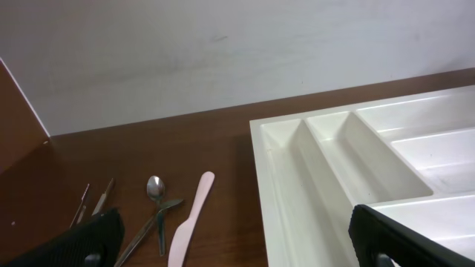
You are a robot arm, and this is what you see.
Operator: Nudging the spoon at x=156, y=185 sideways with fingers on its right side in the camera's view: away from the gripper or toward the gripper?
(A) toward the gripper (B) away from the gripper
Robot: (B)
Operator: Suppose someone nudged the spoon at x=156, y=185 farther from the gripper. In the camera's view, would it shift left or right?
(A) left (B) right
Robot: (A)
